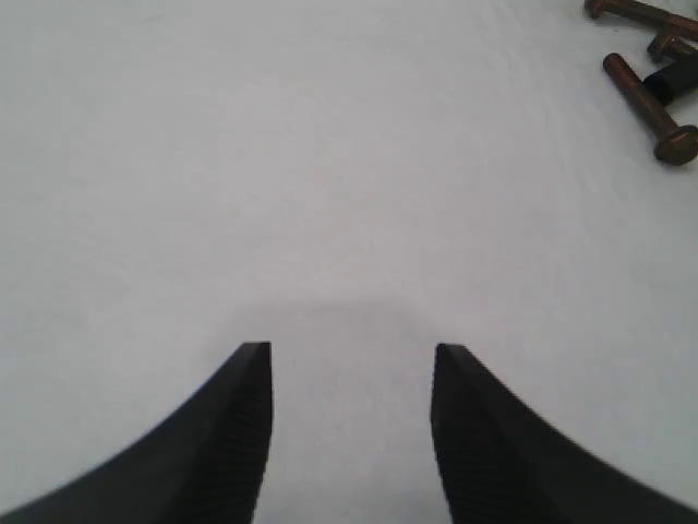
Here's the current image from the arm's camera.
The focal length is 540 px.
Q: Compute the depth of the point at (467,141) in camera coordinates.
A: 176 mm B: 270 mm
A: B: 270 mm
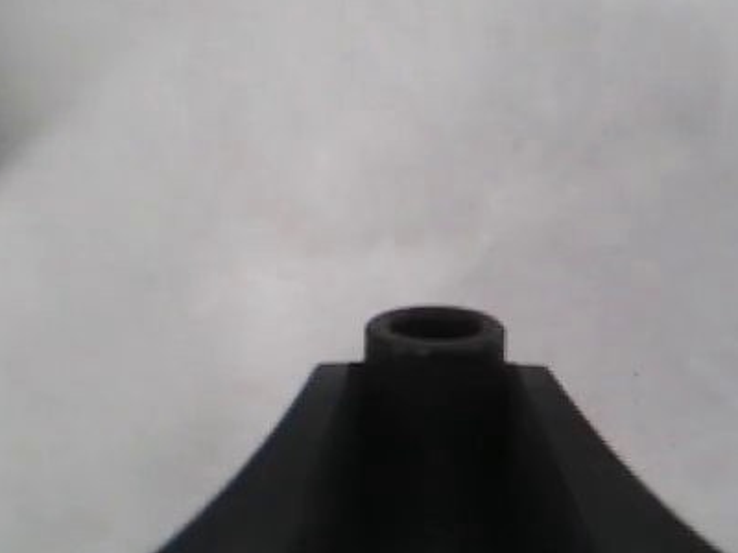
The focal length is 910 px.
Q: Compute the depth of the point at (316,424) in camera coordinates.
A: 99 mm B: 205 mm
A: A: 99 mm
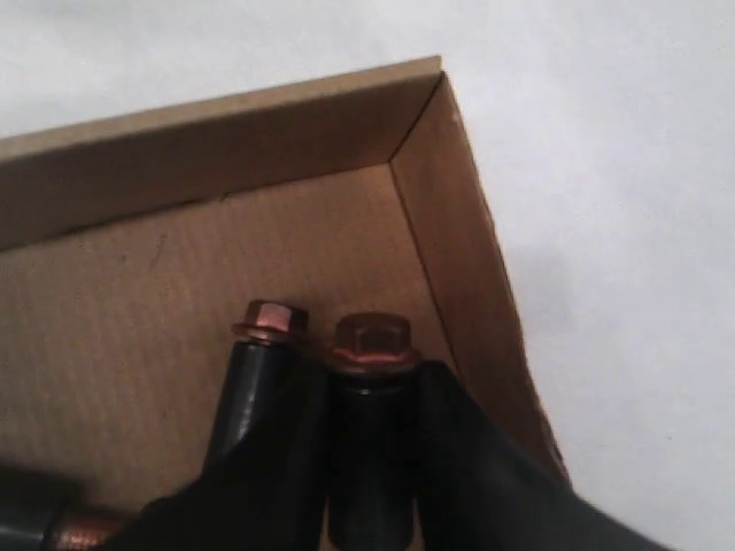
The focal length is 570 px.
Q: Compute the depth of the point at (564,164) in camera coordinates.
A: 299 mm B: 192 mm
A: B: 192 mm
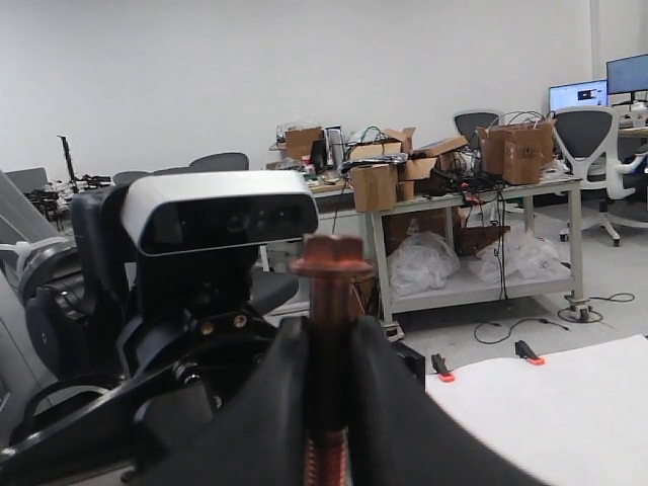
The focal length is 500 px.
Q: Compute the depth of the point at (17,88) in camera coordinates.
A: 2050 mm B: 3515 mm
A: B: 3515 mm
